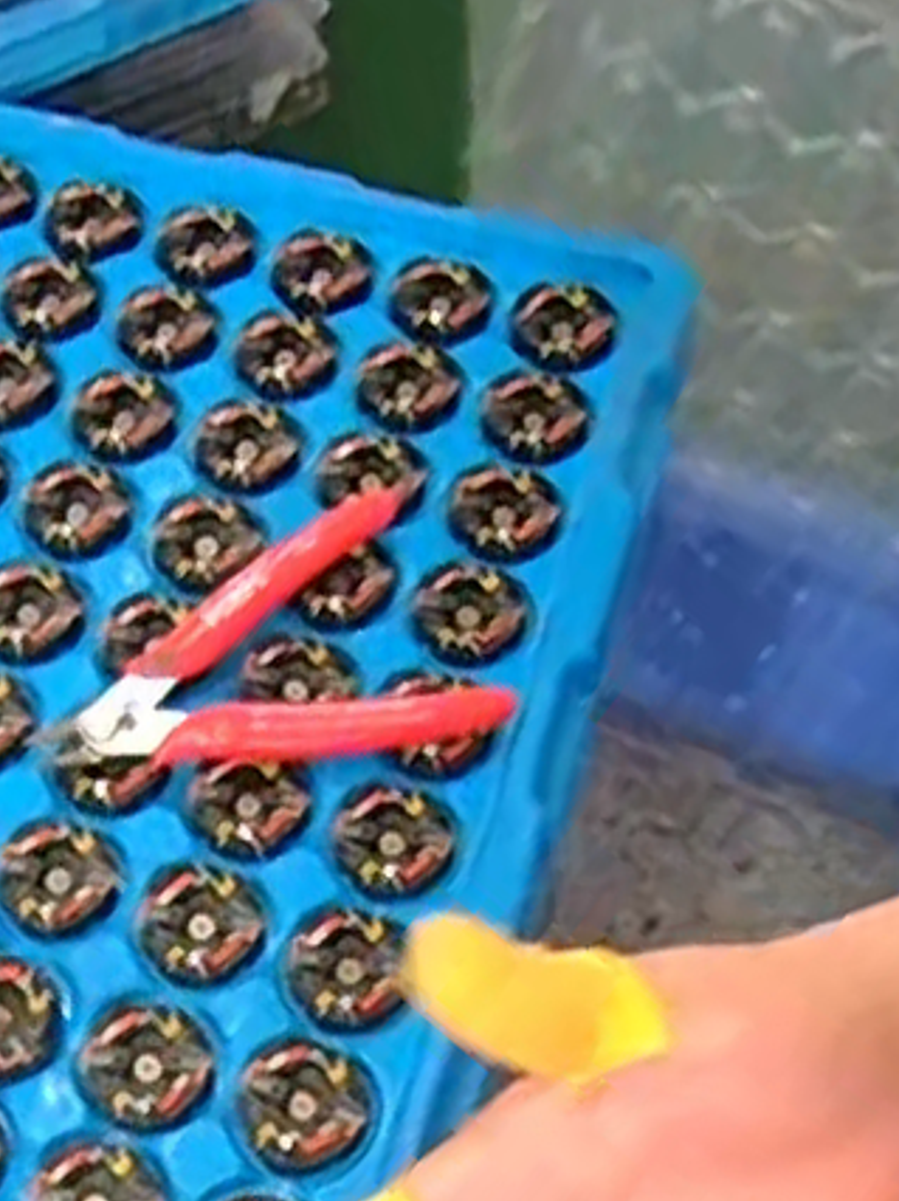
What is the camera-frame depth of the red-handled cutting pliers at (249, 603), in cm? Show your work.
Edges: (46, 742), (516, 700)
Physical span across the view ≈ 13.0 cm
Span in the image = sqrt((516 - 46)^2 + (742 - 700)^2) = 472 px
Focal length ≈ 1690 px
Depth = focal length * physical span / span in the image = 1690 * 13.0 / 472 = 46.5 cm
